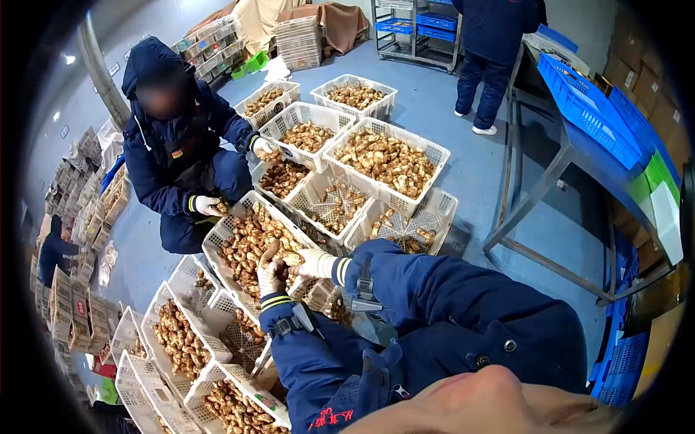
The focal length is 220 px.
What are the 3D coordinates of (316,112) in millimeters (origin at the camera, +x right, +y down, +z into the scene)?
(-267, -632, 1260)

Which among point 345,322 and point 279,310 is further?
point 345,322

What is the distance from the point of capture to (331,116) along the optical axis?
1.19m

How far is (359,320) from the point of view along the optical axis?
3.000 feet

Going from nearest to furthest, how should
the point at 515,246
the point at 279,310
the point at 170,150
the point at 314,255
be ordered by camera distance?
1. the point at 279,310
2. the point at 314,255
3. the point at 170,150
4. the point at 515,246

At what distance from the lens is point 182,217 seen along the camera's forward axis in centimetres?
69.8

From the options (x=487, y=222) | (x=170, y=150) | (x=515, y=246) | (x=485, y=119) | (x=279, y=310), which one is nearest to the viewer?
(x=279, y=310)

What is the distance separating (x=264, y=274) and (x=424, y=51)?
2.95 meters

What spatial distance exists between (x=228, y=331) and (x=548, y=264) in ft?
5.95

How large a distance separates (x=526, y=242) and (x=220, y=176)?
61.73 inches

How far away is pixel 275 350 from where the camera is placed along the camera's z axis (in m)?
0.38

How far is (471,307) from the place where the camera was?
23.5cm

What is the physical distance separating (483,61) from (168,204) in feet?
6.48

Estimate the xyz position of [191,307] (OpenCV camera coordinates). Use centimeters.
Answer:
(-77.4, 42.8, 73.2)

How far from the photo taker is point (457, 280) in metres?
0.31

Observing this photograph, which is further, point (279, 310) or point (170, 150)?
point (170, 150)

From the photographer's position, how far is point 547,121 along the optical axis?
150.4 cm

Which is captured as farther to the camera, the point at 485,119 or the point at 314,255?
the point at 485,119

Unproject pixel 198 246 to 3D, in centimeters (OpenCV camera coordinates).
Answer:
(-68.9, 13.6, 75.8)

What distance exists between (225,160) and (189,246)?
40.0cm

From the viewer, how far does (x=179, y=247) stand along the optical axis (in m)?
0.68

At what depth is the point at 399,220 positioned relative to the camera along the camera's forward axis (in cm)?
113.5

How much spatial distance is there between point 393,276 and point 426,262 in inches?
2.68
